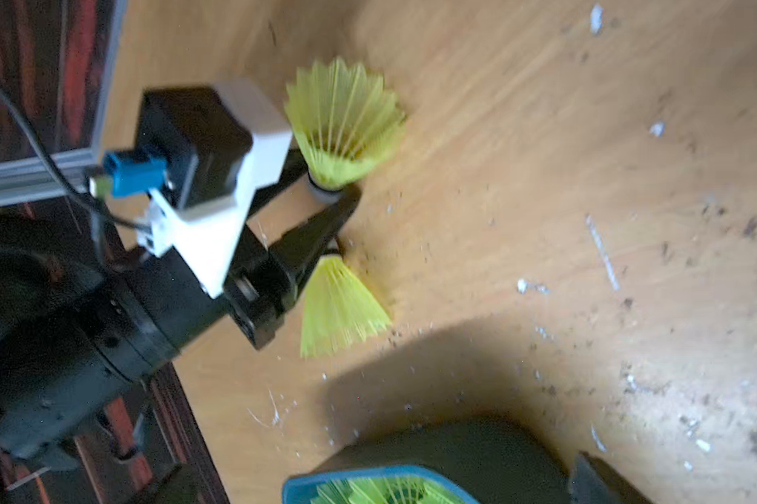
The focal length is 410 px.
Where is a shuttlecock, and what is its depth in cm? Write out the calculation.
Pixel: (343, 112)
Edge pixels: (321, 63), (369, 171)
Size in pixels = sqrt((369 - 321)^2 + (171 - 63)^2) = 118 px
Physical size: about 7.0 cm
Depth = focal length * physical size / size in pixels = 410 * 7.0 / 118 = 24.3 cm
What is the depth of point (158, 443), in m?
0.727
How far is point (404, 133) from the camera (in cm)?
22.8
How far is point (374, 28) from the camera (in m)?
0.224
